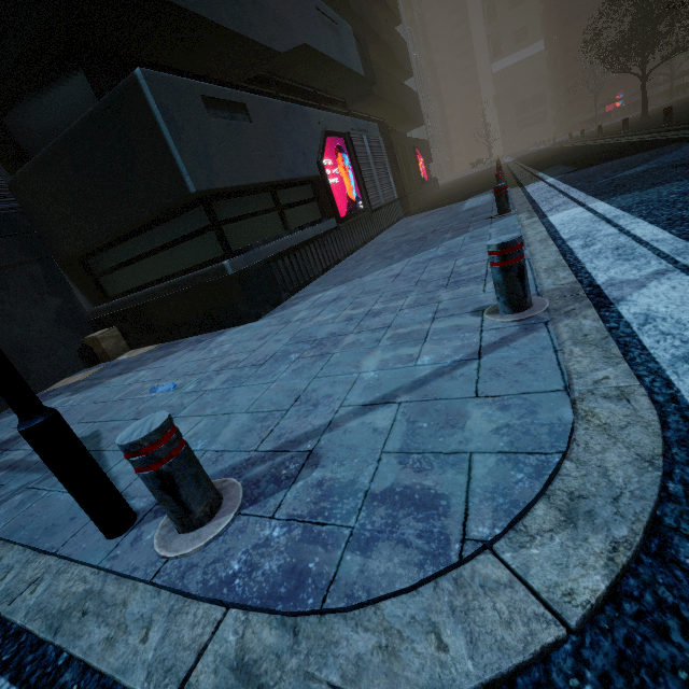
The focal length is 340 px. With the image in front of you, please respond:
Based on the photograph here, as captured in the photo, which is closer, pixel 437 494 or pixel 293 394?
pixel 437 494

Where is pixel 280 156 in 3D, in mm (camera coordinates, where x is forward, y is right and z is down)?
(6797, -1264, -3706)

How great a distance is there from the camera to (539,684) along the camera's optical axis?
850mm

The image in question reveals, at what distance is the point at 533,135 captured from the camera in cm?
7412

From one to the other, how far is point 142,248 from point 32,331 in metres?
2.44

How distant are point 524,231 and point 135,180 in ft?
18.9

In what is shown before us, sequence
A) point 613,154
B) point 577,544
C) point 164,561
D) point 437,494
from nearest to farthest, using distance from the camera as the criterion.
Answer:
point 577,544, point 437,494, point 164,561, point 613,154

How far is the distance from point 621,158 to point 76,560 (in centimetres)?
1222

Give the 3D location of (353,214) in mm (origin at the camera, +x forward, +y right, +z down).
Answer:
(9352, 248, -3521)

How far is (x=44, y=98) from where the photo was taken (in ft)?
18.4

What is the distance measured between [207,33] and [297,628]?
814 cm

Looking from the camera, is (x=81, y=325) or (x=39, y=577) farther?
(x=81, y=325)

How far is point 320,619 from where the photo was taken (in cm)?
111

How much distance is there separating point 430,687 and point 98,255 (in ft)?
27.3

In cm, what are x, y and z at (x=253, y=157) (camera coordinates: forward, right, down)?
(604, -160, -328)

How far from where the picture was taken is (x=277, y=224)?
698 cm

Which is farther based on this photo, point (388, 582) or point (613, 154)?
point (613, 154)

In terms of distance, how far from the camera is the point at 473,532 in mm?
1177

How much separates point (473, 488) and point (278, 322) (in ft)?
12.9

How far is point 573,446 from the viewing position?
1389 millimetres

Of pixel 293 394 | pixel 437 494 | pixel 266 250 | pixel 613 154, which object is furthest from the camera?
pixel 613 154

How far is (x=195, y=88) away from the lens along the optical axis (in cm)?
507

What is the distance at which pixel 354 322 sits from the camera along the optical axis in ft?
12.2
